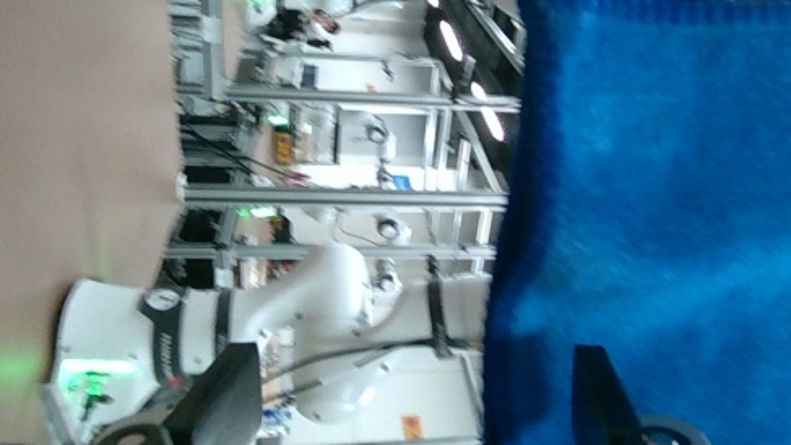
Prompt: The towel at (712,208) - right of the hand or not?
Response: yes

